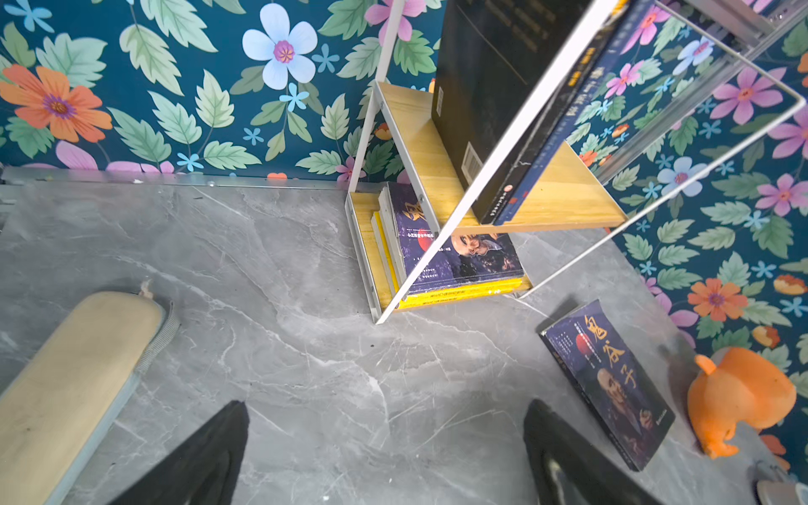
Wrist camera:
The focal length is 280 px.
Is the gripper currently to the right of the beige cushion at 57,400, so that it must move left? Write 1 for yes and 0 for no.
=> 1
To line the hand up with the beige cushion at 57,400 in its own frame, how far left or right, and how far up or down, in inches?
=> left: 10.3 inches and down: 4.3 inches
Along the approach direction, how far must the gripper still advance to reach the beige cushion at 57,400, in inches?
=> 3.7 inches
